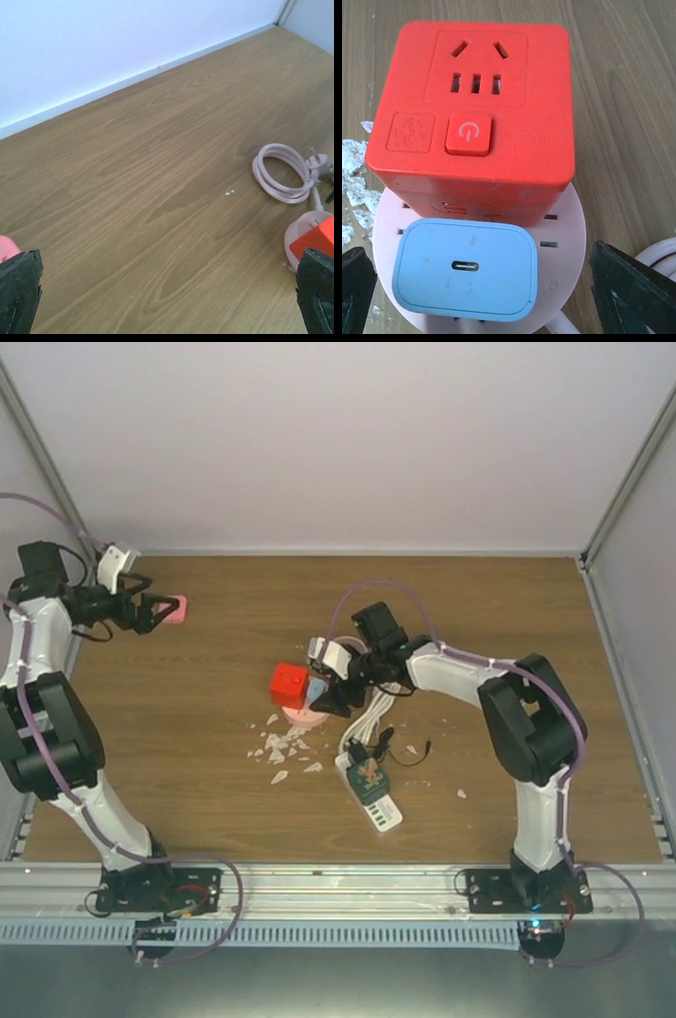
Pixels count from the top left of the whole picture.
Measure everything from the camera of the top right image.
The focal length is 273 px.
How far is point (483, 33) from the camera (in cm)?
9.2
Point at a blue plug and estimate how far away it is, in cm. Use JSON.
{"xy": [464, 268], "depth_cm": 8.2}
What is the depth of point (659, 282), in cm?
6.4
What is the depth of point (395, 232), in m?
0.127
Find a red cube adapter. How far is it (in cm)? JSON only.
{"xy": [476, 111], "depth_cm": 8.0}
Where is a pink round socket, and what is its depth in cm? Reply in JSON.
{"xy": [567, 243], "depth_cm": 12.2}
